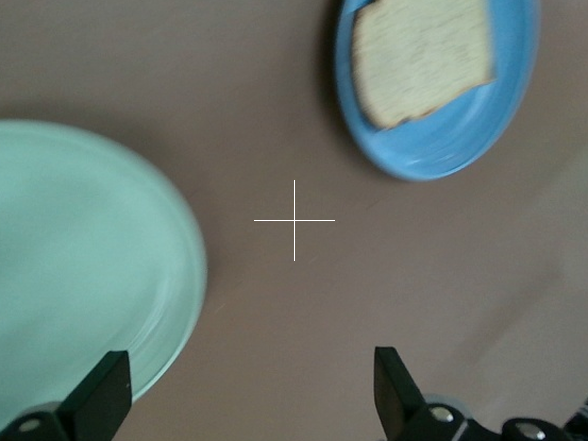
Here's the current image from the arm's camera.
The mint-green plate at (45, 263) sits sixteen centimetres from the gripper's fingertips.
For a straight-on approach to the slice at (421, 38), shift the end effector eleven centimetres to the right and seventeen centimetres up.
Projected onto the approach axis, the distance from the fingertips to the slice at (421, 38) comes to sixteen centimetres.
